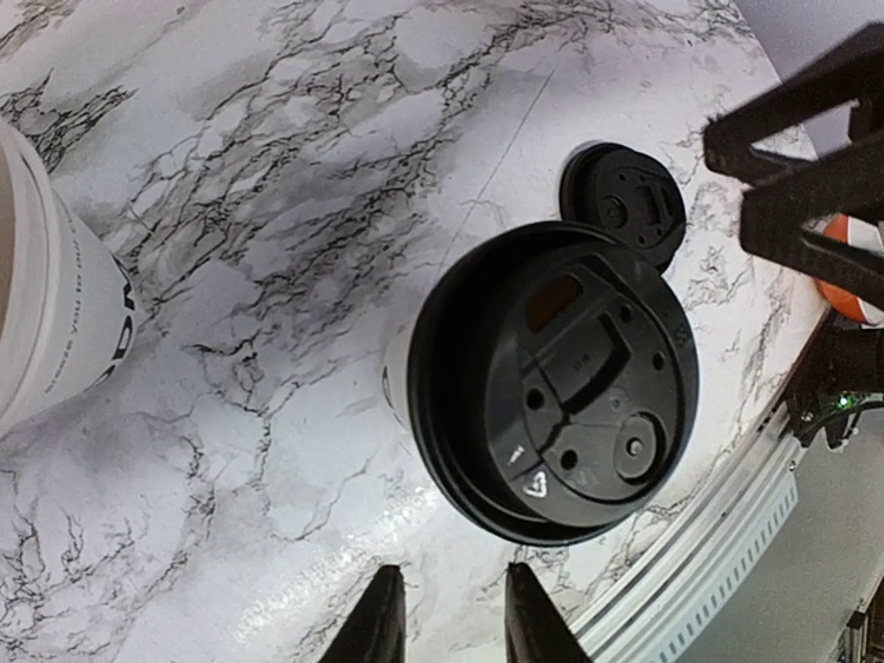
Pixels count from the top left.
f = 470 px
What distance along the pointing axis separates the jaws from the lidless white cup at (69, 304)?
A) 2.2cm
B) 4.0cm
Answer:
A) 2.2cm
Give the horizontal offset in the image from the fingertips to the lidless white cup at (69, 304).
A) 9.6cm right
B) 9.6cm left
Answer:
B) 9.6cm left
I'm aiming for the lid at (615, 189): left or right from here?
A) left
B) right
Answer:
B) right
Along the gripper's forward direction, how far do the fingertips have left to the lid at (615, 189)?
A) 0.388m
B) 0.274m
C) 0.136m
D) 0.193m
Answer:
D) 0.193m
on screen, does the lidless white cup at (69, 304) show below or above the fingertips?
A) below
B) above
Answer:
B) above
